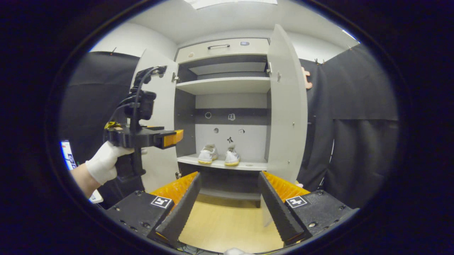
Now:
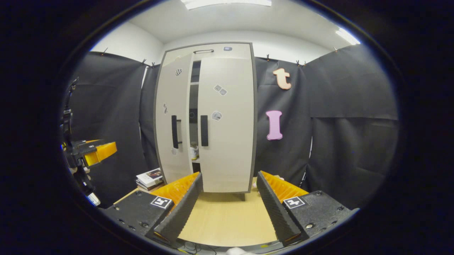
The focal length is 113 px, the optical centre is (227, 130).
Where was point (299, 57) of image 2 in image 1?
[317, 56]
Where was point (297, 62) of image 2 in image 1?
[315, 60]
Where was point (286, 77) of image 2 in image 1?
[307, 76]
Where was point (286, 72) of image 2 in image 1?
[306, 70]
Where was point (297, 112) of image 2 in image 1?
[319, 113]
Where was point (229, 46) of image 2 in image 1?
[245, 40]
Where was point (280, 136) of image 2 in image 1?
hidden
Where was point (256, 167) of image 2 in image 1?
hidden
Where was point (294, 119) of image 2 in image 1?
[316, 121]
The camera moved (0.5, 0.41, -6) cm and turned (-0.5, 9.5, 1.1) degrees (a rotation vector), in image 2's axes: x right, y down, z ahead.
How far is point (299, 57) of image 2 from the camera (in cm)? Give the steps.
Match in image 1: (317, 56)
Lens distortion: too large to triangulate
Depth by eye ~ 89.8 cm
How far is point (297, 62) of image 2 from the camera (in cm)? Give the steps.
Match in image 1: (315, 60)
Lens distortion: too large to triangulate
Depth by eye ~ 91.4 cm
